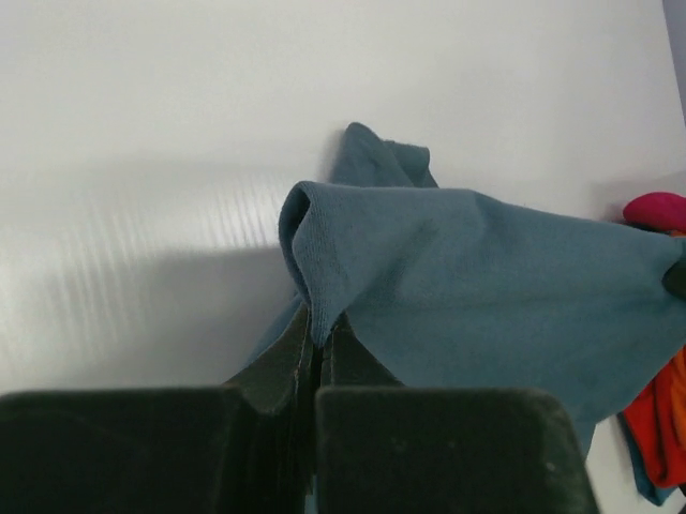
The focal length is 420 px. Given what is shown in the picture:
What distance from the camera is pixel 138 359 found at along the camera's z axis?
0.590 ft

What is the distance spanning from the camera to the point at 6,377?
156mm

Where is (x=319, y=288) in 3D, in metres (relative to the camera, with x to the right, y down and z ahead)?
(-0.007, 0.008, 0.120)

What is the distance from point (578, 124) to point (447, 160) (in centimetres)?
18.5

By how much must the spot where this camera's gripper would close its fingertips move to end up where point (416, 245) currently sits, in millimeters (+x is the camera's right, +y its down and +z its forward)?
(33, -25, 7)

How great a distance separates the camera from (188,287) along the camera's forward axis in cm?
19.3

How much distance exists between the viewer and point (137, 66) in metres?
0.19

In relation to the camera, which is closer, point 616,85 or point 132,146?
point 132,146

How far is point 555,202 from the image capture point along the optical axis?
0.36 meters

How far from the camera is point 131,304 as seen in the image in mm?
180

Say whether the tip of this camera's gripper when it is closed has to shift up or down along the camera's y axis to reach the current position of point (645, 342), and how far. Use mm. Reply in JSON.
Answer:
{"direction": "down", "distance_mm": 26}

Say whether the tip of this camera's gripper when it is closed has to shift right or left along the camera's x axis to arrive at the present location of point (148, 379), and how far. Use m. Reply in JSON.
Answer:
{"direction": "left", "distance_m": 0.079}

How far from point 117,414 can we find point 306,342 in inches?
2.93

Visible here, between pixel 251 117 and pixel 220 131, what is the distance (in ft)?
0.06

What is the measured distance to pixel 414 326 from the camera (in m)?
0.17

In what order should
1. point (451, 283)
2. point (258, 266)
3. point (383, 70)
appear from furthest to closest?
1. point (383, 70)
2. point (258, 266)
3. point (451, 283)

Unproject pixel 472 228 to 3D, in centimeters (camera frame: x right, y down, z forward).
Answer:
(5.2, -1.4, 17.4)

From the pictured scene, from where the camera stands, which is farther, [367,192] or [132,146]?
[132,146]

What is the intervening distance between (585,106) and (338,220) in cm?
37.9

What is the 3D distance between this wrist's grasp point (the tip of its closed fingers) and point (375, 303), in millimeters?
20

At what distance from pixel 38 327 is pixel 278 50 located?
0.18 metres

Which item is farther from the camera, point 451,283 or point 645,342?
point 645,342

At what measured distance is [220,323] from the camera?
20.0cm

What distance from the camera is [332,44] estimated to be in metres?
0.25

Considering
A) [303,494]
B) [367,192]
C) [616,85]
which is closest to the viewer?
[303,494]

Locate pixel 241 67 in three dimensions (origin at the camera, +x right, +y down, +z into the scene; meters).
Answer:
(-0.054, -0.101, 0.216)

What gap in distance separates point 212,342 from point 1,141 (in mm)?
116
